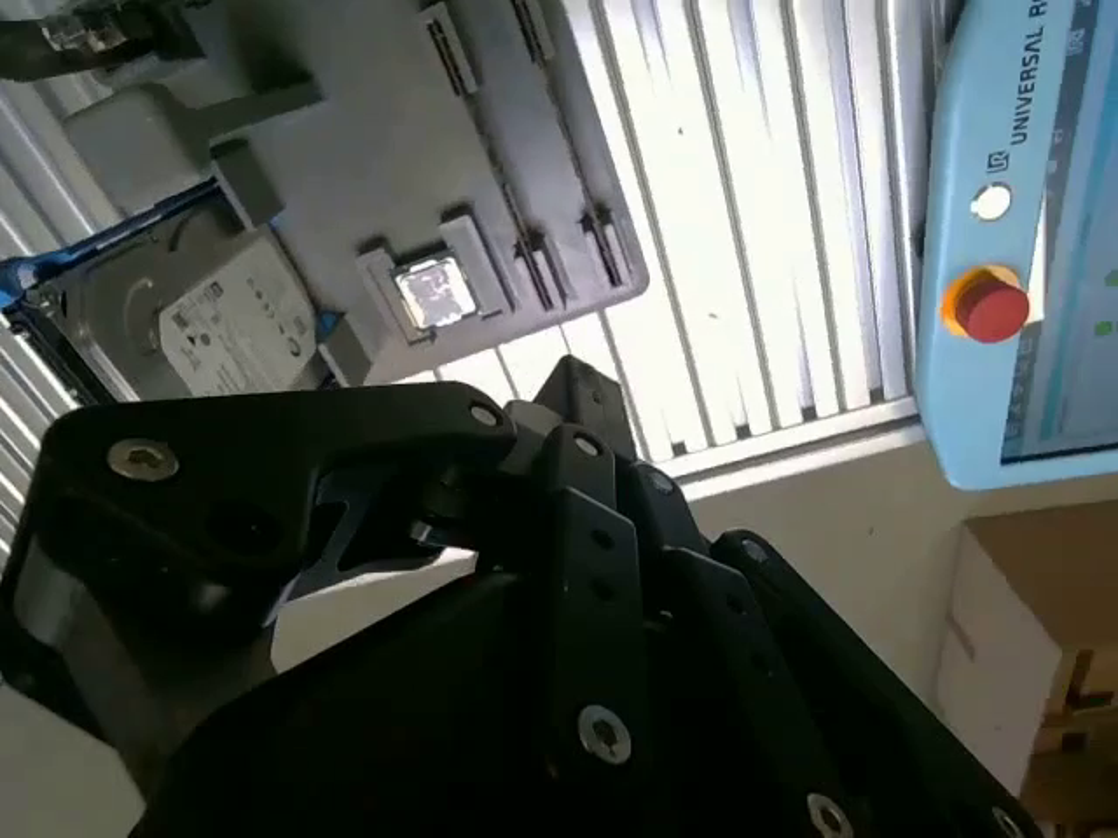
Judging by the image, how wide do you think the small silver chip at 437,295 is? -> 3 centimeters
